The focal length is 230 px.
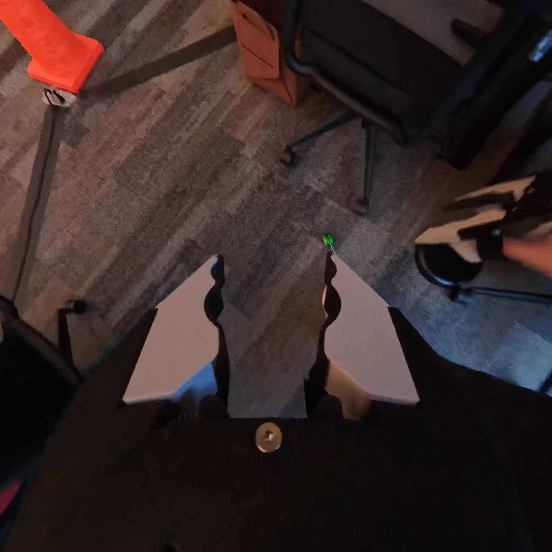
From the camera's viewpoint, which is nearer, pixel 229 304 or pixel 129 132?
pixel 229 304

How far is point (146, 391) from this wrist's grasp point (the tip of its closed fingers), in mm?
106

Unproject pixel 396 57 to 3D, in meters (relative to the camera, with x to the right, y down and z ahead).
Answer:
(0.272, -0.497, 0.525)

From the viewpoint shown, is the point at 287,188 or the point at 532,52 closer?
the point at 532,52

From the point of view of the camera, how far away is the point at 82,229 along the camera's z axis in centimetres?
106.2

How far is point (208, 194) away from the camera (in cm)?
104.5

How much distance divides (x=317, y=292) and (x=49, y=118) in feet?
5.186

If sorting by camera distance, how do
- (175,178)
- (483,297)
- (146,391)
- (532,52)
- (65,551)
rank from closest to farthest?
(65,551), (146,391), (532,52), (483,297), (175,178)

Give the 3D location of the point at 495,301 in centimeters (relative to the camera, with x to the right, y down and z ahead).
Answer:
(84.8, 9.8, 89.6)

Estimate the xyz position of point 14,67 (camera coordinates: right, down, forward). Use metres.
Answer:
(-1.378, -1.097, 1.222)

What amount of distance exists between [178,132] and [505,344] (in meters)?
1.643

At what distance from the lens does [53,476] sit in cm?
4.8

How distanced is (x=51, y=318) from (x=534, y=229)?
58.17 inches

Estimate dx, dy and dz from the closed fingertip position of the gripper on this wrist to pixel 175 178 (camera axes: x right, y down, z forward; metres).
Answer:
(-0.462, -0.433, 0.914)

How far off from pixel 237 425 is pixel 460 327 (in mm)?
1117

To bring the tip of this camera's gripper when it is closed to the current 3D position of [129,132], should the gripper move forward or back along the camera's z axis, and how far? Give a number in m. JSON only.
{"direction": "forward", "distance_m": 0.966}

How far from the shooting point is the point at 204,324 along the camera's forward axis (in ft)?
0.275

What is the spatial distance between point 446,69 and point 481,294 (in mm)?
701

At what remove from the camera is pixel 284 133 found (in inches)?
41.82

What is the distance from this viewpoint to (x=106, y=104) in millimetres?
1150

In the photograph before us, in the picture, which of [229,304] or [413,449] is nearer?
[413,449]

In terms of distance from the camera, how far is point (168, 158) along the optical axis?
1085 mm

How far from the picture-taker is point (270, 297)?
96.0cm

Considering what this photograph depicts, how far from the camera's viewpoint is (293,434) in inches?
1.98

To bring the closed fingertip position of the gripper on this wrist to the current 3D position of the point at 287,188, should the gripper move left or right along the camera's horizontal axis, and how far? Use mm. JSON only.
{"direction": "right", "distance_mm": 51}

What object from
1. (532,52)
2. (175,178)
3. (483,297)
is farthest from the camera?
(175,178)

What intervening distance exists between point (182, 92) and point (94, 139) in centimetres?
48.7
